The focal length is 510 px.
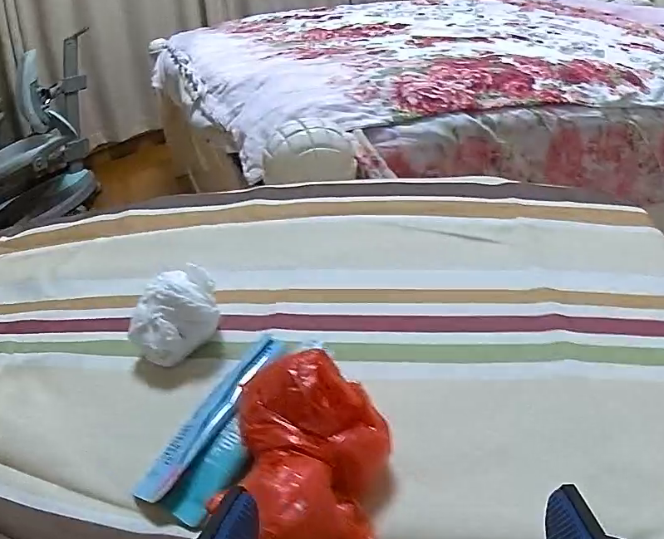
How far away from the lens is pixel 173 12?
2367 mm

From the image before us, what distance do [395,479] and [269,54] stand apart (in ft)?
2.797

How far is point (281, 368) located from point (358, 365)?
0.061 meters

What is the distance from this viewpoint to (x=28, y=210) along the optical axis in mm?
1999

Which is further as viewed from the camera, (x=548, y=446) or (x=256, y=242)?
(x=256, y=242)

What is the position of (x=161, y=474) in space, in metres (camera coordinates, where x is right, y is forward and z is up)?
(-0.066, 0.175, -0.074)

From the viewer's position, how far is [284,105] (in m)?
0.558

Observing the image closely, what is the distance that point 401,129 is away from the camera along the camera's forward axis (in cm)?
55.5

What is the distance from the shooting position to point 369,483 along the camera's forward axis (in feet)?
0.547

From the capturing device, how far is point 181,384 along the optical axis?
222mm

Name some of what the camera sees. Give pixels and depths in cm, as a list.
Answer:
- white wad (174, 316): 22.3 cm
- crumpled red plastic bag (316, 466): 14.1 cm
- striped bed (486, 296): 24.3 cm
- blue packet (205, 433): 18.3 cm

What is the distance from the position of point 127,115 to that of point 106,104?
0.474 ft

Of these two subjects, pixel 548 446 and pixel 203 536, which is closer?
pixel 203 536

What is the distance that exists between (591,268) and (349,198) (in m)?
0.165

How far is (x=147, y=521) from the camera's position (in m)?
0.164

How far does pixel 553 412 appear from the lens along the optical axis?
0.588ft

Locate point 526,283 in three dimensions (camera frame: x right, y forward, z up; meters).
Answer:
(0.098, 0.247, -0.005)

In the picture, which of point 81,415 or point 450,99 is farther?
point 450,99
